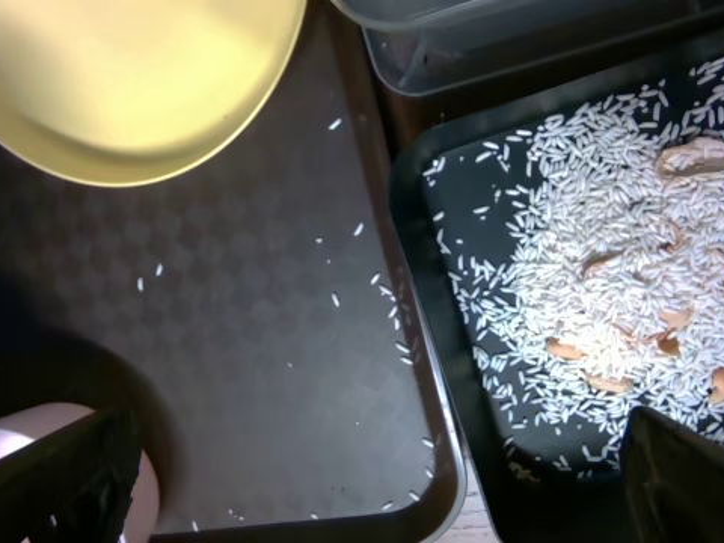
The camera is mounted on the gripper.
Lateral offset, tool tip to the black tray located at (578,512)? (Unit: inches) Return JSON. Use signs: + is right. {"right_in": 3.7}
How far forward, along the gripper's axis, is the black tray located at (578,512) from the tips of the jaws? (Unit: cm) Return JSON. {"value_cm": 8.7}
